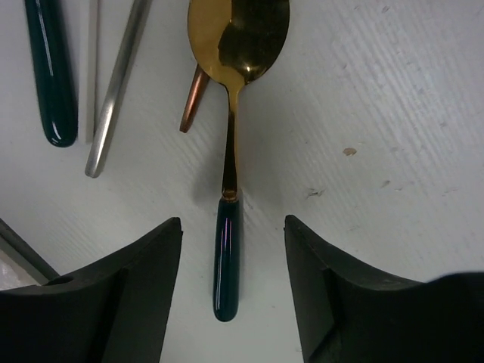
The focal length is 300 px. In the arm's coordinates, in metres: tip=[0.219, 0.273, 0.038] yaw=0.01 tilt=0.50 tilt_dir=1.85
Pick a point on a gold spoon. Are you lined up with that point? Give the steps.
Gold spoon: at (237, 35)
Going straight down, the gripper lands at: (235, 215)
Error right in the picture ≈ 0.004 m
Error up in the picture ≈ 0.084 m
Picture right, in the arm's axes = (cos(yaw), sin(yaw)) = (cos(0.01), sin(0.01)) = (1.000, 0.010)
Picture up, in the arm's axes = (-sin(yaw), cos(yaw)) = (-0.010, 1.000)
Move = error right × picture right + error up × picture up = 0.004 × (1.000, 0.010) + 0.084 × (-0.010, 1.000) = (0.003, 0.084) m
Goal = tip + move = (0.219, 0.273) + (0.003, 0.084) = (0.222, 0.357) m
Length of the move = √(0.003² + 0.084²) = 0.084 m
Lined up (within 0.02 m)? 0.084 ≥ 0.02, so no
